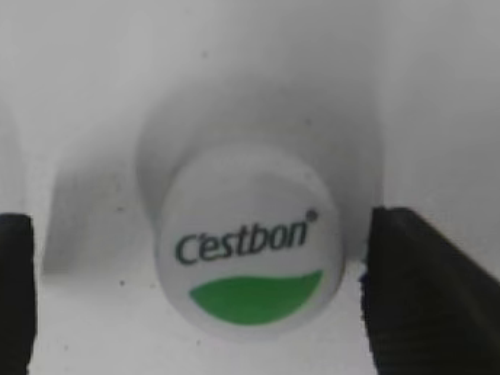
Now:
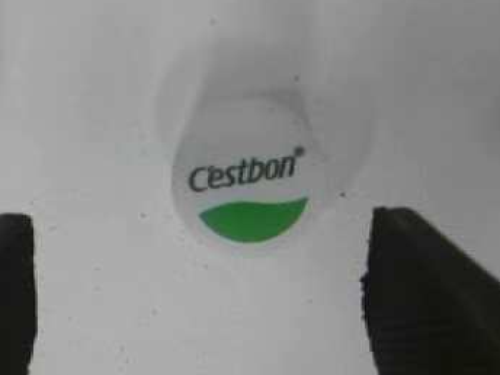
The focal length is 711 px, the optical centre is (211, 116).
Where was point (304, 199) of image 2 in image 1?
[317, 274]
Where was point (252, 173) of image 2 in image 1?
[253, 242]
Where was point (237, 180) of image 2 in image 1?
[235, 251]
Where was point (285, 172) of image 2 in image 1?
[295, 241]
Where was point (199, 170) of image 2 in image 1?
[189, 239]
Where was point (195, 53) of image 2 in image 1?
[183, 91]
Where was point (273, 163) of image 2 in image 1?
[280, 230]
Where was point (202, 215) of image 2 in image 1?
[193, 293]
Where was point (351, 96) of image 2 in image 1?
[372, 143]
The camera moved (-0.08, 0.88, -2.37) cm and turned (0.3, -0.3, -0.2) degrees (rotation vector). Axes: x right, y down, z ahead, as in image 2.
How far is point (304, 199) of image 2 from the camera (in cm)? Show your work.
Same point in image 1: (317, 274)
Lens distortion: small
Without the rotation = (317, 274) rotated by (-0.3, 0.3, 0.2) degrees = (320, 278)
Disparity in y = 278 − 199 = 79 px
Pixels from centre = 278 − 116 = 162 px
Depth = (focal length × move down − pixels from centre × move ahead) / disparity = (711 × 0.88 − 162 × (-2.37)) / 79 = (625.68 − (-383.94)) / 79 = 1009.62 / 79 = 12.8 cm
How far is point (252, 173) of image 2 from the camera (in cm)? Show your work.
Same point in image 1: (253, 242)
Lens distortion: small
Without the rotation = (253, 242) rotated by (-0.3, 0.3, 0.2) degrees = (256, 246)
Disparity in y = 246 − 173 = 73 px
Pixels from centre = 246 − 116 = 130 px
Depth = (focal length × move down − pixels from centre × move ahead) / disparity = (711 × 0.88 − 130 × (-2.37)) / 73 = (625.68 − (-308.1)) / 73 = 933.78 / 73 = 12.8 cm
